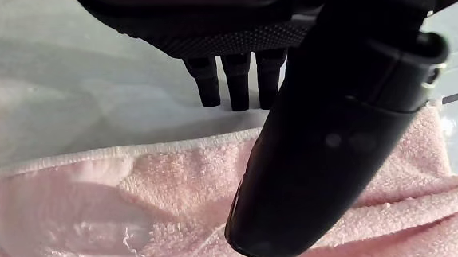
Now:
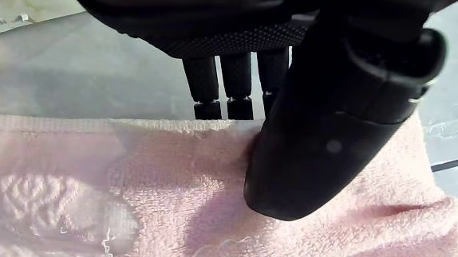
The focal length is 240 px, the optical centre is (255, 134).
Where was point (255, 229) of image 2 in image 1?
hidden
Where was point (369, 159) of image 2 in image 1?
on the gripper
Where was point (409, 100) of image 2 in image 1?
on the gripper
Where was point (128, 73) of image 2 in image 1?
hidden
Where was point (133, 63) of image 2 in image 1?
hidden
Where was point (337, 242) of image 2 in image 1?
hidden
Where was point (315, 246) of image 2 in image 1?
hidden
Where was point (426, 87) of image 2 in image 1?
on the gripper
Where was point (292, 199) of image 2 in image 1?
on the gripper
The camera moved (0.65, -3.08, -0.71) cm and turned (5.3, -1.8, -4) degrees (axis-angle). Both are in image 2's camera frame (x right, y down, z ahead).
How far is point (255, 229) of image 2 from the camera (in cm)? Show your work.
Same point in image 1: hidden, so can't triangulate
Depth ≈ 11.8 cm
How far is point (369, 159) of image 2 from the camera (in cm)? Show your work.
Same point in image 1: it moves with the camera, so can't triangulate
Depth ≈ 6.6 cm
